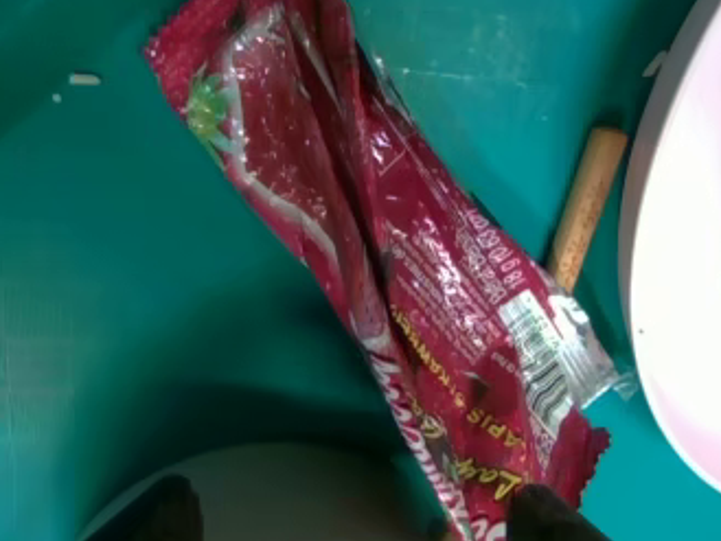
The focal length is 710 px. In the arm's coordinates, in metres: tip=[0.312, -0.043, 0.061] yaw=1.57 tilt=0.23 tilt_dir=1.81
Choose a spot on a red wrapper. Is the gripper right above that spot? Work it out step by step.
Red wrapper: at (489, 362)
Going straight down, the gripper lands at: (285, 300)
Error right in the image ≈ 0.039 m
Error up in the image ≈ -0.007 m
Image right, in the arm's axes = (cos(yaw), sin(yaw)) = (cos(1.57), sin(1.57)) = (0.001, 1.000)
Image up, in the arm's axes = (-sin(yaw), cos(yaw)) = (-1.000, 0.001)
Move = error right × image right + error up × image up = 0.039 × (0.001, 1.000) + (-0.007) × (-1.000, 0.001) = (0.007, 0.039) m
Goal = tip + move = (0.312, -0.043) + (0.007, 0.039) = (0.319, -0.004) m
Distance to move = √(0.007² + 0.039²) = 0.040 m
Lined up (within 0.02 m)? 0.040 ≥ 0.02, so no
